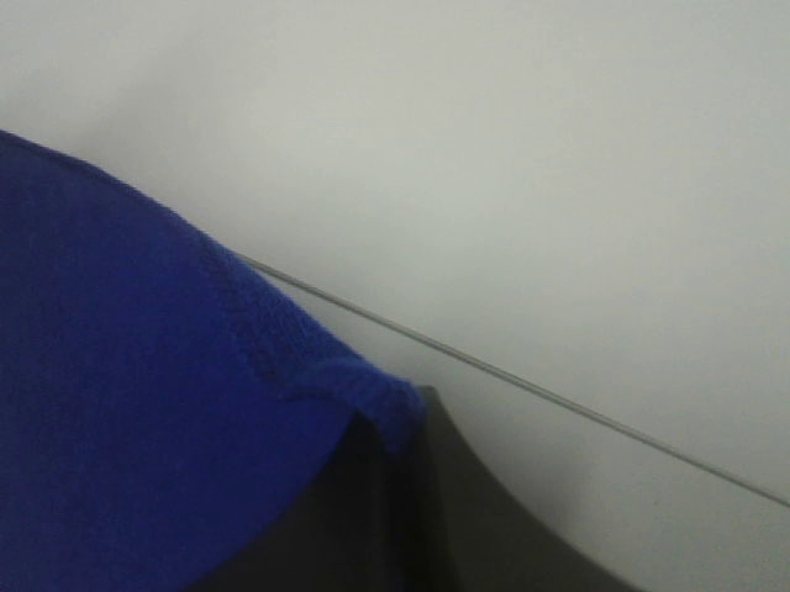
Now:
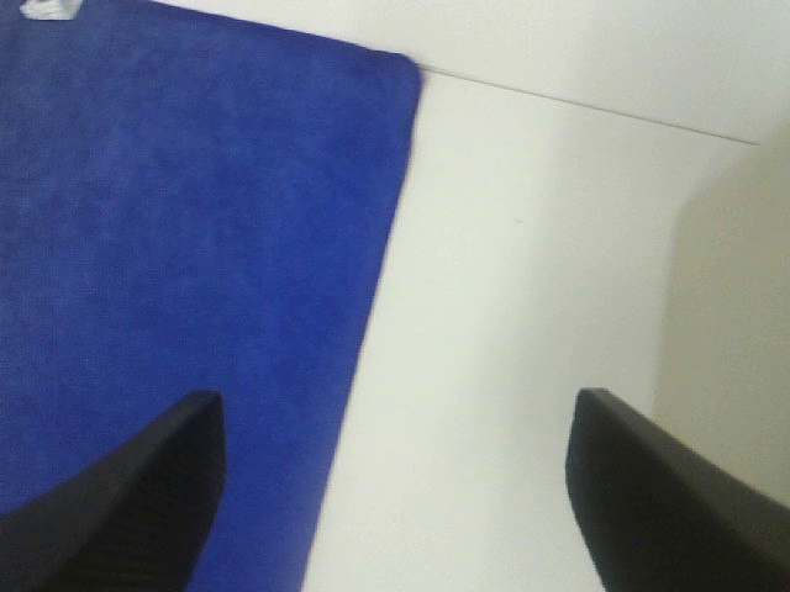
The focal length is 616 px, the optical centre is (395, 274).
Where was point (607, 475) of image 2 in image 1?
on the gripper
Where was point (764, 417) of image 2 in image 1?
out of view
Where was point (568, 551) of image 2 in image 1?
out of view
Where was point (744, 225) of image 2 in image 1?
out of view
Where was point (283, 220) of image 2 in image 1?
out of view
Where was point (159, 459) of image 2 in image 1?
on the gripper
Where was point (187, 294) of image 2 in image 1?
out of view
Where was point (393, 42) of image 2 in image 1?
[460, 330]
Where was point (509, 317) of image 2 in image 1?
out of view
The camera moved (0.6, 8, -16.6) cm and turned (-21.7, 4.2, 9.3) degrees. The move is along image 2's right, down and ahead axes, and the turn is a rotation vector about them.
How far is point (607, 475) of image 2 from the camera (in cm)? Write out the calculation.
Same point in image 1: it moves with the camera, so can't triangulate
Depth ~ 10.3 cm
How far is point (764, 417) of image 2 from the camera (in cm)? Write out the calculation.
Same point in image 1: out of view, so can't triangulate
Depth ~ 35.3 cm
